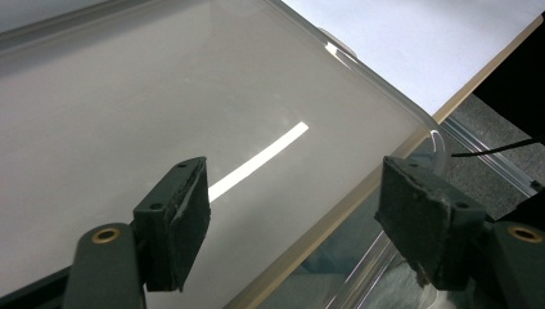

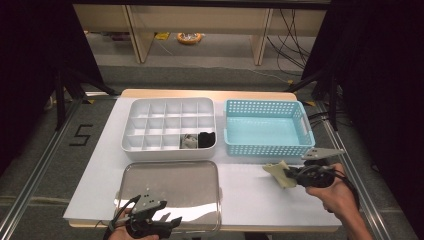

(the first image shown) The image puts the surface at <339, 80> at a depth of 20 cm.
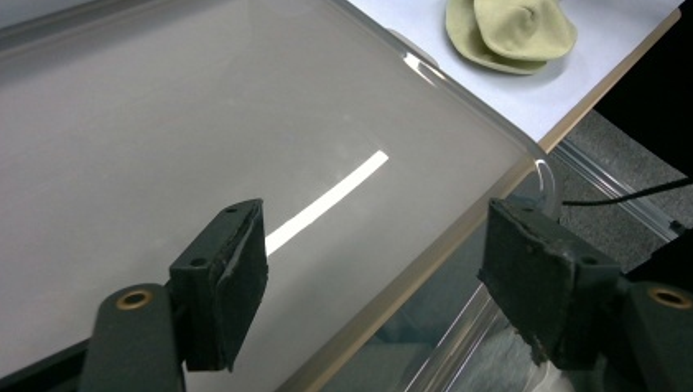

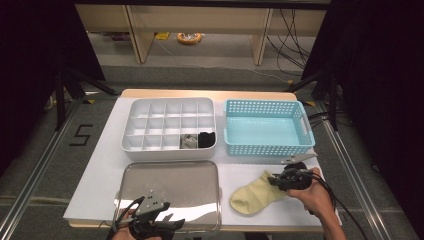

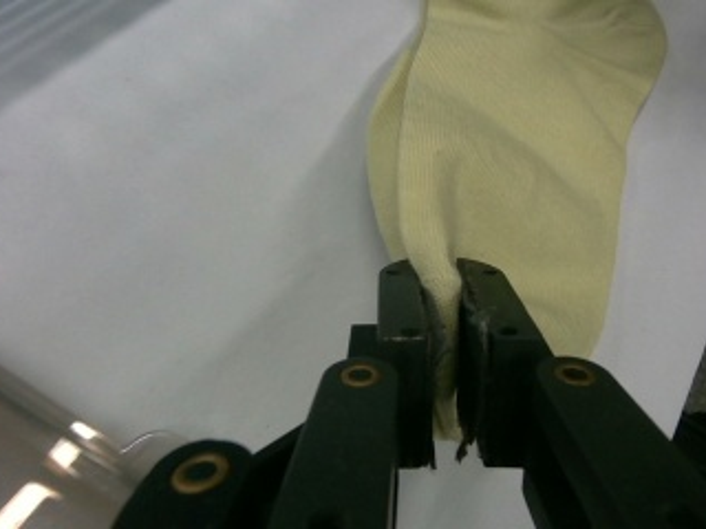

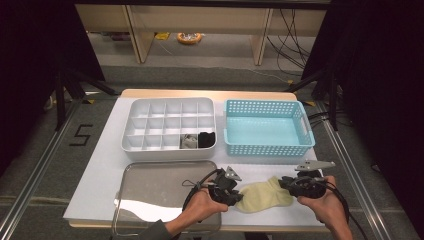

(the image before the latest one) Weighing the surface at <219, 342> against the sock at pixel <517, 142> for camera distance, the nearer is the surface at <219, 342>.
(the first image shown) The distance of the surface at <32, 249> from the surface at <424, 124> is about 23 cm.
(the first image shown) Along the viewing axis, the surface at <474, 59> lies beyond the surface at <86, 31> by 7 cm.
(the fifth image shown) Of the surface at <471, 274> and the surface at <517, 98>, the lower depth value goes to the surface at <471, 274>.
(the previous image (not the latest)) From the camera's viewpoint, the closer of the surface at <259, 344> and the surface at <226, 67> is the surface at <259, 344>.
